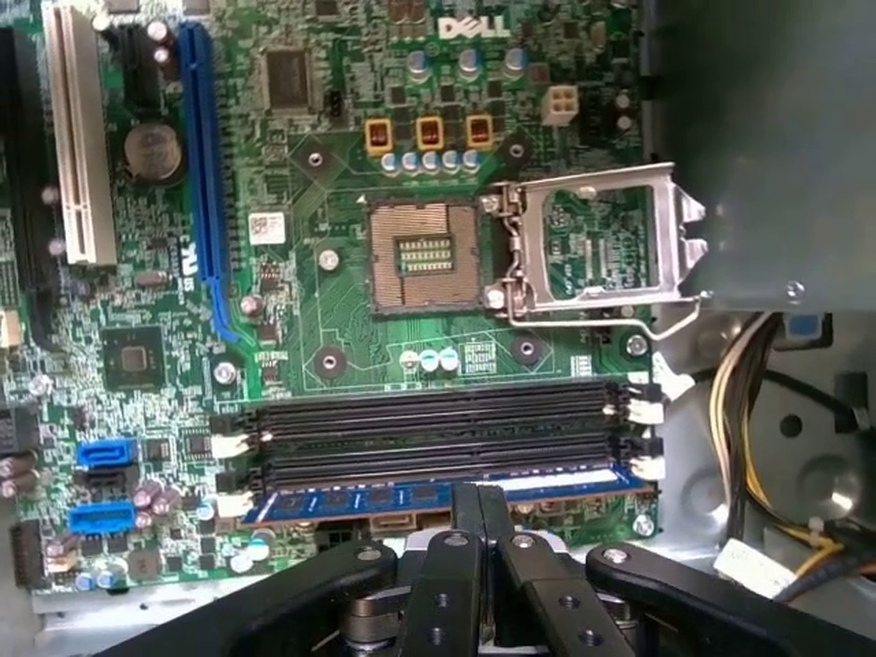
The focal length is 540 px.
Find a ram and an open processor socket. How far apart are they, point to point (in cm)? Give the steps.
Ram: pixel (371, 500), depth ≈ 18.7 cm
Open processor socket: pixel (427, 255), depth ≈ 20.2 cm
Gap across the image ≈ 8.9 cm
Depth gap = 20.2 - 18.7 = 1.5 cm
Total distance = √(gap across the image² + depth gap²) = √(8.9² + 1.5²) = 9.0 cm
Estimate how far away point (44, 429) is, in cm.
19.7
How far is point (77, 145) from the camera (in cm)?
18.1
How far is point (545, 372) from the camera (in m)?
0.209
